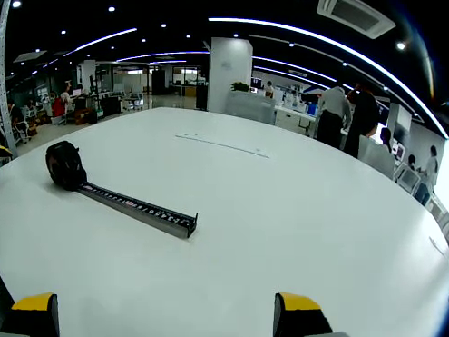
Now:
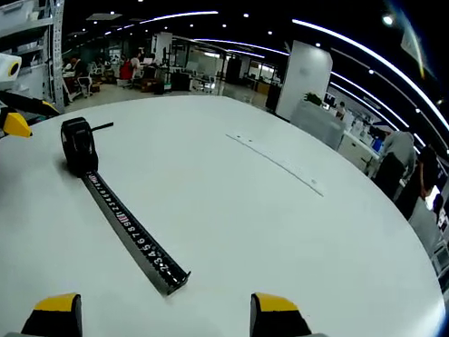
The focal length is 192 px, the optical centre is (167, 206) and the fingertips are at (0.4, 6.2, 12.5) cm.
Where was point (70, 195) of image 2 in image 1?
[72, 206]
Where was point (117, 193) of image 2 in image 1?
[115, 191]
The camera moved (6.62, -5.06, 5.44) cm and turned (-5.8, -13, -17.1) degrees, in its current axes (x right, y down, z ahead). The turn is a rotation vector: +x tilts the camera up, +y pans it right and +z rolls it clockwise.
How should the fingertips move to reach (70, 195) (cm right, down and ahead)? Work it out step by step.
Match in image 1: (72, 206)
Lens distortion: significant, but it mostly cancels in the depth
Corrected for the turn = (72, 206) rotated by (5.8, 13, 17.1) degrees = (127, 168)
Parallax in x = 127 − 70 = 57 px
Pixels from centre = 127 − 167 = -40 px
Depth = (focal length × move right − pixels from centre × move ahead) ÷ parallax = (192 × 6.62 − (-40) × 5.44) ÷ 57 = (1271.04 − (-217.6)) ÷ 57 = 1488.64 ÷ 57 = 26.1 cm
Right of the camera ≈ -14.5 cm
Down from the camera ≈ -1.6 cm
From the fingertips = (right, down, depth) − fingertips = (-14.5, -1.6, 26.1) − (0.4, 6.2, 12.5) = (-14.9, -7.8, 13.6) cm
Between the fingers? no
